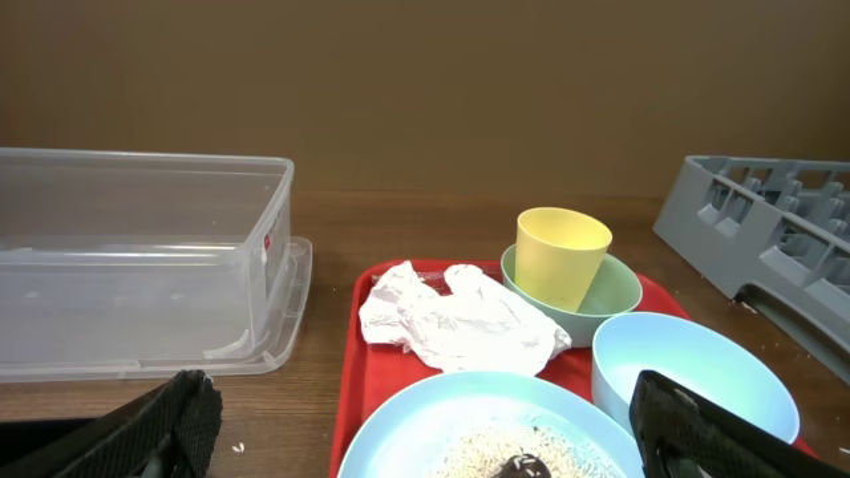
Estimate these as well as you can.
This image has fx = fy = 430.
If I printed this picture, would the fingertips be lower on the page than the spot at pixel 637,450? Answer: No.
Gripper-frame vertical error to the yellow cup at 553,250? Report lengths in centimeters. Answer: Shift 8cm down.
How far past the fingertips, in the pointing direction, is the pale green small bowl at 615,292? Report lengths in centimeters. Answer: 25cm.
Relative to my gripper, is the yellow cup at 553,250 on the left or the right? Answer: It's right for the yellow cup at 553,250.
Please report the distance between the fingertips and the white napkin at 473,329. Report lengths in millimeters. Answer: It measures 250mm.
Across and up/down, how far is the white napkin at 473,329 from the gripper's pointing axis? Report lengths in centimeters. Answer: It's 4cm right and 14cm down.
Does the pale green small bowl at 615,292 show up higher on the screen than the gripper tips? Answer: Yes.
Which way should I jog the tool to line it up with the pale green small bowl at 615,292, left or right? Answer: Right, judging by the image.
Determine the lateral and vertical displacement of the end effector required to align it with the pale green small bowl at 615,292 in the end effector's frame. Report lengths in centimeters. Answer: Shift 17cm right and 14cm down.
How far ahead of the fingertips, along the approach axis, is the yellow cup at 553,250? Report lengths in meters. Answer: Something like 0.23m.
